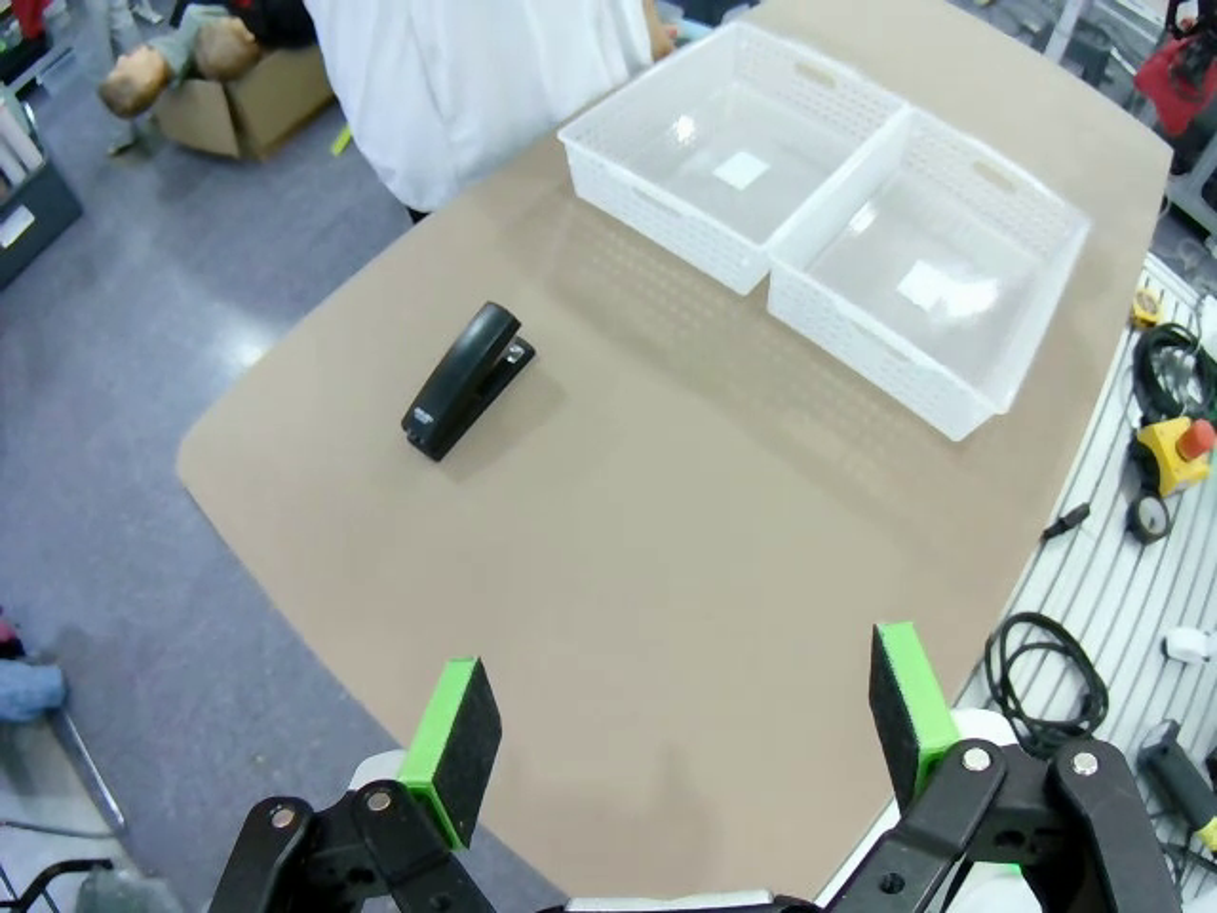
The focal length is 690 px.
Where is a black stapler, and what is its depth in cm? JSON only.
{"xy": [487, 352], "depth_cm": 48.5}
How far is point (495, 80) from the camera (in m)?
0.65
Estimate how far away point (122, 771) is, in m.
1.20
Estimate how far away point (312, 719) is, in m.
1.27
